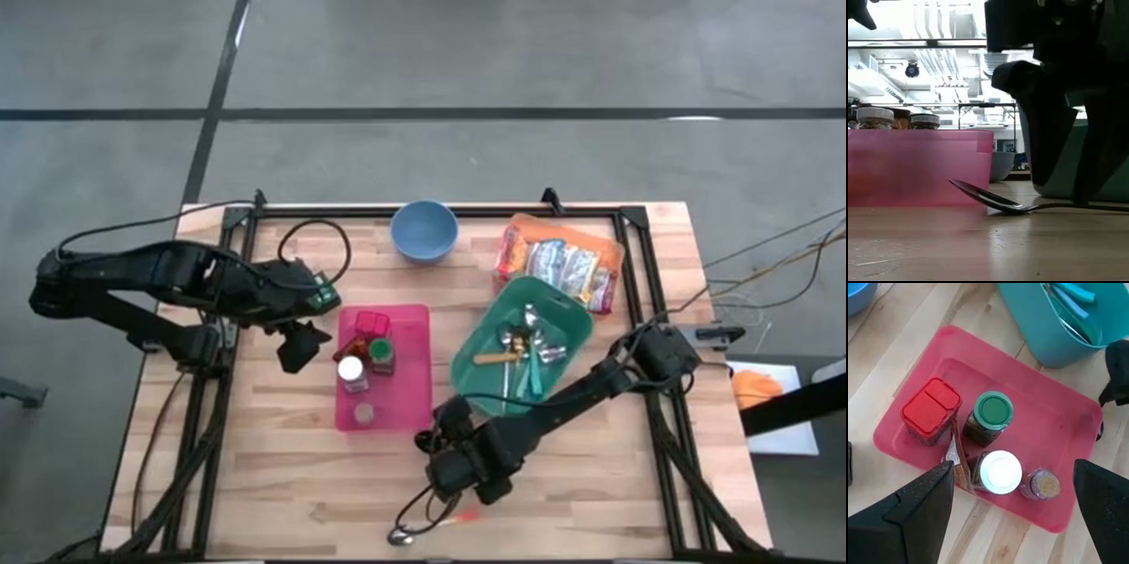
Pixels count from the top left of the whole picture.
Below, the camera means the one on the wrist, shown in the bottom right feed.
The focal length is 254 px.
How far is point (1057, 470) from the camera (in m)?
0.386
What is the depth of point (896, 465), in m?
0.341
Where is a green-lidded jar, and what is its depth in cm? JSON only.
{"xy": [991, 413], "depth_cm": 27.1}
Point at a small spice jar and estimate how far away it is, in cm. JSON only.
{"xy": [1041, 484], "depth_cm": 31.8}
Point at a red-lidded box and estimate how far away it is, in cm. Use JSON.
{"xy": [930, 410], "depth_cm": 28.3}
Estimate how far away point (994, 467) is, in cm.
25.9
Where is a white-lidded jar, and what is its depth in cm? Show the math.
Position in the image: (999, 473)
Opposite edges: (996, 450), (996, 494)
Size in pixels = 494 - 450 = 44 px
Physical size: about 4.4 cm
Distance from the camera = focal length * physical size / size in pixels = 254 * 4.4 / 44 = 25.4 cm
